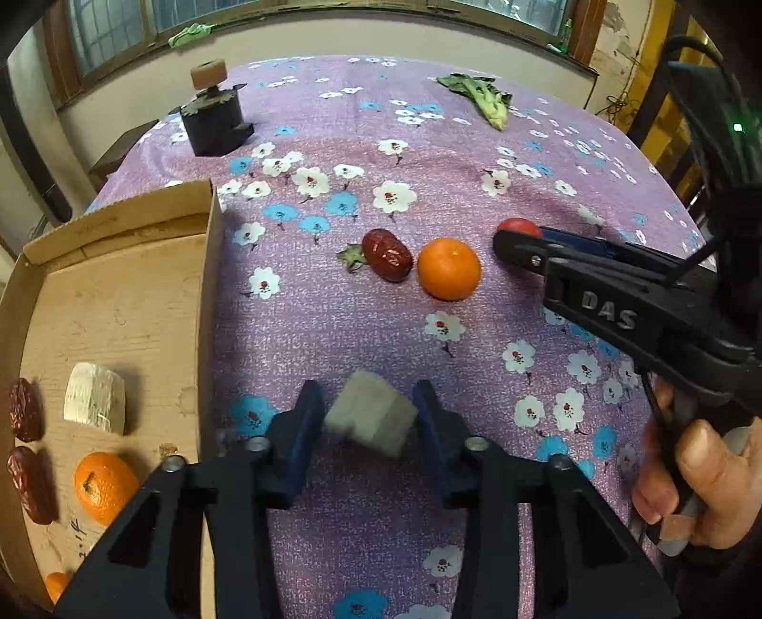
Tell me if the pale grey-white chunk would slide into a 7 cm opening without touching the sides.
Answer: yes
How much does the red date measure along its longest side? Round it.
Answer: 3 cm
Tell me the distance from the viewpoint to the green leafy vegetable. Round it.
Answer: 28 cm
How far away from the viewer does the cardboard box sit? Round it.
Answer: 13 cm
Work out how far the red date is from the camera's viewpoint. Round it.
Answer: 15 cm
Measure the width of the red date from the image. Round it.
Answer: 2 cm
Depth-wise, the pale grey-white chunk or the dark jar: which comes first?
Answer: the pale grey-white chunk
